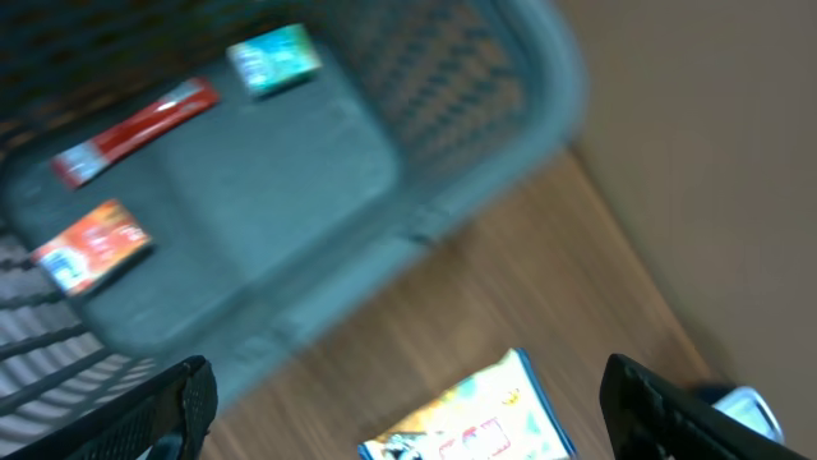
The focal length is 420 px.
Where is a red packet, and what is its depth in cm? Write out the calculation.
Position in the image: (104, 240)
Endpoints: (74, 225), (109, 273)
Size in the image = √((109 − 74)² + (273 − 225)²) = 59 px
Actual size ≈ 5.4 cm
Distance = focal length × actual size / size in the image = 420 × 5.4 / 59 = 38.4 cm
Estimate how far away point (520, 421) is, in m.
0.483
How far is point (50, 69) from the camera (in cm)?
32.4
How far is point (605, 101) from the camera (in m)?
0.549
